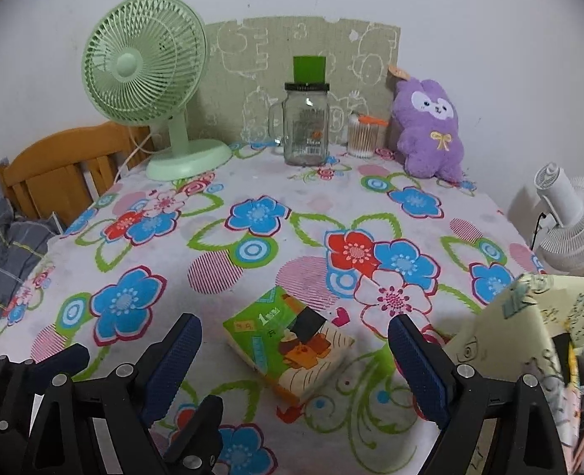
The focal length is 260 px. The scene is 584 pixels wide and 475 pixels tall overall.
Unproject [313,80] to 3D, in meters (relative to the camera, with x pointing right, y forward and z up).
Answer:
(0.034, 0.349, 0.247)

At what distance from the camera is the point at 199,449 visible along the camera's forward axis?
6.9 centimetres

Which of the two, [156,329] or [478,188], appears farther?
[478,188]

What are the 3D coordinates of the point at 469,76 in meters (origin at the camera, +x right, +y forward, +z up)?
(0.397, 0.389, 0.369)

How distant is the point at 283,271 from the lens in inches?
9.21

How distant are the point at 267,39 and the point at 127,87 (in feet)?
0.976

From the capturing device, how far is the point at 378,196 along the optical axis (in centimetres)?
34.7

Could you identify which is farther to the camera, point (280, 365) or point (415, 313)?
point (415, 313)

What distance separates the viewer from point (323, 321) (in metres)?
0.166

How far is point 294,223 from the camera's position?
29.1 centimetres

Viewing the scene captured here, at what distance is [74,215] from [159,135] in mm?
481

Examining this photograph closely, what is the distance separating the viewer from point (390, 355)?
16.4 cm

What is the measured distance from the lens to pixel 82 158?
1.740 feet

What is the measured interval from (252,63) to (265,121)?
136 mm

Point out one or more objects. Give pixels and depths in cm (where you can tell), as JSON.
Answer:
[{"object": "glass mug jar", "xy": [307, 124]}, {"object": "white fan", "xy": [571, 216]}, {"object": "pale fabric storage bin", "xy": [547, 337]}, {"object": "cotton swab cup", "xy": [363, 136], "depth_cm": 44.4}, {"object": "wooden headboard", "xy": [58, 162]}, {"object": "green desk fan", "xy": [159, 87], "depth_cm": 28.0}]

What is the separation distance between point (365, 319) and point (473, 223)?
0.242 meters

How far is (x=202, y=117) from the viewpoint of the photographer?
51.6cm

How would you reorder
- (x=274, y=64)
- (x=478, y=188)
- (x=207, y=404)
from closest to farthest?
(x=207, y=404)
(x=478, y=188)
(x=274, y=64)
